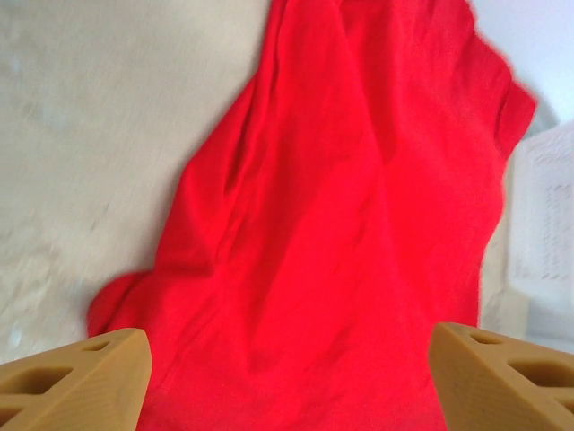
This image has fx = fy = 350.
Find the depth of the red t-shirt at 359,225. [mm] Roughly is fine. Just the number.

279

Tell which is farther away: point 36,203 or the white basket at 547,225.

white basket at 547,225

The red t-shirt at 359,225 is how far from the white basket at 547,225? [mm] Roughly is fine. Just the number.

465

